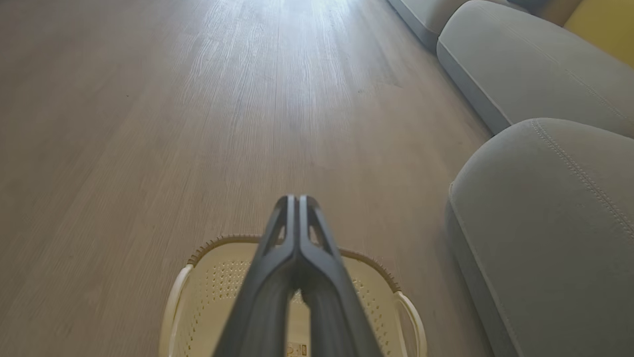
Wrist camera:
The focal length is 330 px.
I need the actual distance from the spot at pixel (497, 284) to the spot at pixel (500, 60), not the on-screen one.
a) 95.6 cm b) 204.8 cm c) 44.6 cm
a
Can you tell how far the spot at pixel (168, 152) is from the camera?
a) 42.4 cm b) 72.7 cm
b
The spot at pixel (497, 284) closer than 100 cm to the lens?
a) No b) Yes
b
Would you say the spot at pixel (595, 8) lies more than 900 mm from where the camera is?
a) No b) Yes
b
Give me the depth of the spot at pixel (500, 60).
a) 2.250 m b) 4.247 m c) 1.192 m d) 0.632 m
c
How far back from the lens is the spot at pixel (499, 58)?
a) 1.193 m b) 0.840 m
a
